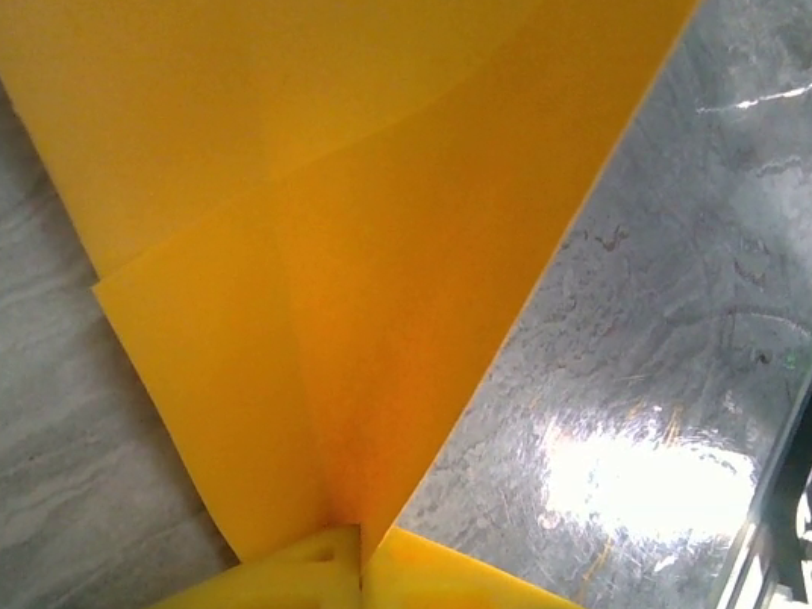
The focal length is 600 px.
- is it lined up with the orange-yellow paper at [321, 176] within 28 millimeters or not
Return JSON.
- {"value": false}
